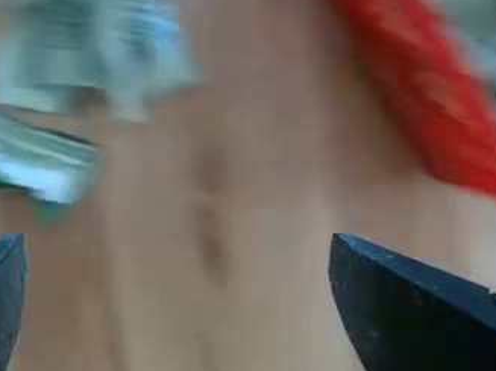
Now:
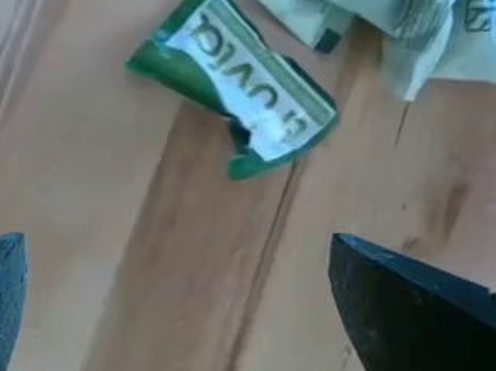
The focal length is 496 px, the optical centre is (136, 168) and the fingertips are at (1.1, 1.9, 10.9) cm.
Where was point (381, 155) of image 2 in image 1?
[149, 162]
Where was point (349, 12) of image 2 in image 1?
[68, 86]
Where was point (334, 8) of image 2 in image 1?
[57, 87]
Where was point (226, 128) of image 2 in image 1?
[31, 195]
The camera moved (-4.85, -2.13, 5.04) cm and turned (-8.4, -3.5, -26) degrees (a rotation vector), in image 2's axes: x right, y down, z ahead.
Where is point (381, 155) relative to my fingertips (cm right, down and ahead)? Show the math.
In image 1: (149, 162)
Lens distortion: small
Corrected for the turn = (149, 162) rotated by (8.4, 3.5, 26) degrees = (196, 104)
Disparity in x = 196 − 381 = -185 px
Pixels from centre = 196 − 136 = 60 px
Depth = (focal length × move right − pixels from centre × move ahead) ÷ disparity = (496 × (-4.85) − 60 × 5.04) ÷ (-185) = (-2405.6 − 302.4) ÷ (-185) = -2708 ÷ (-185) = 14.6 cm
Right of the camera = (x − centre x) × depth ÷ focal length = (381 − 136) × 14.6 ÷ 496 = 7.2 cm
Down from the camera = (y − centre y) × depth ÷ focal length = (155 − 168) × 14.6 ÷ 496 = -0.4 cm
Offset = (right, down, depth) − fingertips = (7.2, -0.4, 14.6) − (1.1, 1.9, 10.9) = (6.1, -2.3, 3.7) cm
Would closing now pinch that exact spot? no
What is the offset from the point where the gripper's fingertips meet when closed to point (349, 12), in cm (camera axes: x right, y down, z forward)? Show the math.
In image 1: (68, 86)
Lens distortion: small
Corrected for the turn = (68, 86) rotated by (8.4, 3.5, 26) degrees = (156, -4)
Disparity in x = 156 − 349 = -193 px
Pixels from centre = 156 − 136 = 20 px
Depth = (focal length × move right − pixels from centre × move ahead) ÷ disparity = (496 × (-4.85) − 20 × 5.04) ÷ (-193) = (-2405.6 − 100.8) ÷ (-193) = -2506.4 ÷ (-193) = 13.0 cm
Right of the camera = (x − centre x) × depth ÷ focal length = (349 − 136) × 13.0 ÷ 496 = 5.6 cm
Down from the camera = (y − centre y) × depth ÷ focal length = (12 − 168) × 13.0 ÷ 496 = -4.1 cm
Offset = (right, down, depth) − fingertips = (5.6, -4.1, 13.0) − (1.1, 1.9, 10.9) = (4.5, -6.0, 2.1) cm
Would closing now pinch that exact spot? no
